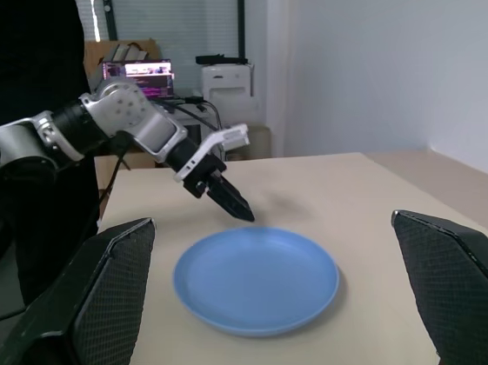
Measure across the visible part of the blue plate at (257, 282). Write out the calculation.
Physical size ≈ 17.9 cm
Edges: (173, 282), (339, 282)
Apparent size = 339 - 173 = 166 px
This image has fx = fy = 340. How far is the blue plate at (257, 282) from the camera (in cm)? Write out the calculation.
Distance from the camera = focal length * physical size / apparent size = 340 * 17.9 / 166 = 36.7 cm
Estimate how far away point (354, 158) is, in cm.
80.7
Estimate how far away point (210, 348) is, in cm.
31.8
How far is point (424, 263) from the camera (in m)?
0.086
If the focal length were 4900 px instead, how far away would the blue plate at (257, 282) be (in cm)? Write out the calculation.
Distance from the camera = focal length * physical size / apparent size = 4900 * 17.9 / 166 = 528.4 cm
